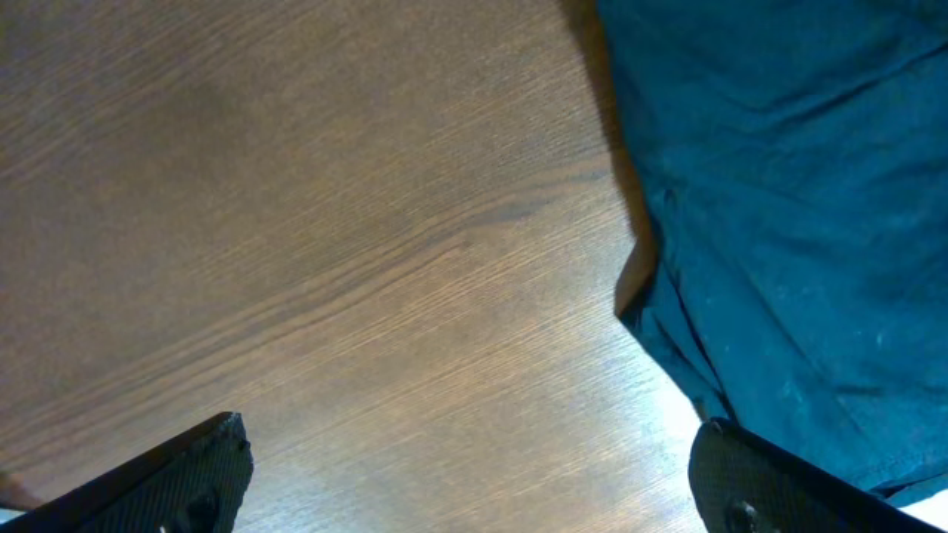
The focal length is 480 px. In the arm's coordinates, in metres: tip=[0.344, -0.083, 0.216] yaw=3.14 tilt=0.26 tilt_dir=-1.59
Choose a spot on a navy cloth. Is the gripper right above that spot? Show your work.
Navy cloth: pixel (781, 94)
Spot straight below the gripper: (470, 259)
Gap right in the image ≈ 0.172 m
Gap up in the image ≈ 0.099 m
Image right, in the arm's axes = (cos(yaw), sin(yaw)) = (cos(3.14), sin(3.14)) = (-1.000, 0.002)
Image up, in the arm's axes = (-sin(yaw), cos(yaw)) = (-0.002, -1.000)
Move = gap right × image right + gap up × image up = 0.172 × (-1.000, 0.002) + 0.099 × (-0.002, -1.000) = (-0.172, -0.099) m
Target = tip + move = (0.344, -0.083) + (-0.172, -0.099) = (0.172, -0.182) m
Length of the move = √((-0.172)² + (-0.099)²) = 0.198 m
Lined up (within 0.02 m)? 0.198 ≥ 0.02, so no
